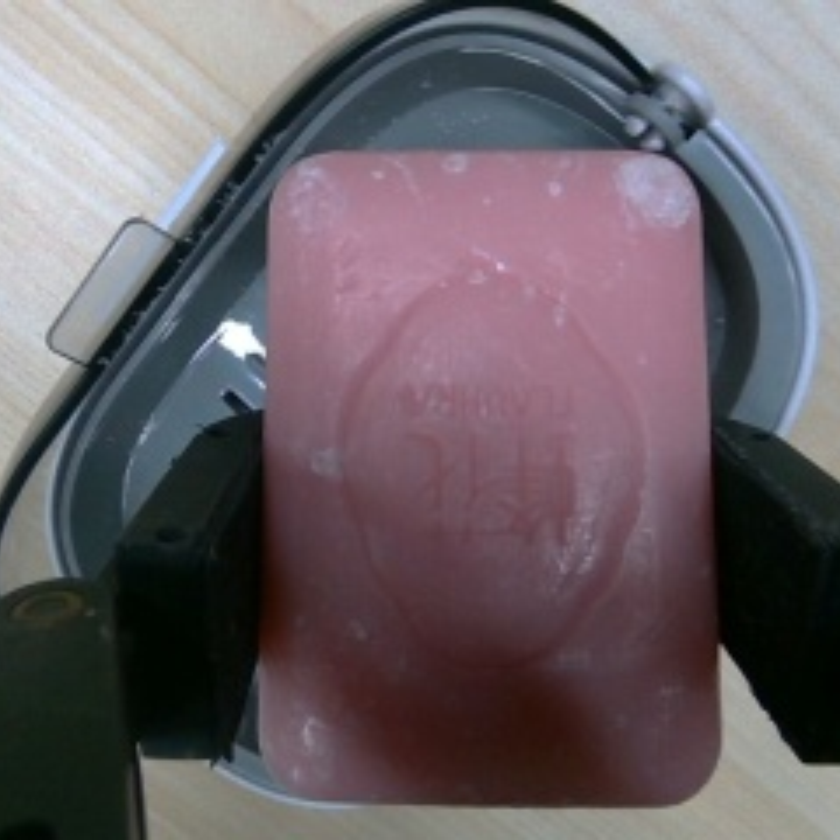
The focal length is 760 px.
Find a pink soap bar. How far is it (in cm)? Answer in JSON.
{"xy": [488, 652], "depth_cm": 8.4}
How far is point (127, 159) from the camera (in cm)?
14.9
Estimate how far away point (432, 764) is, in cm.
8.5
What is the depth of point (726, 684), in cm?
18.1
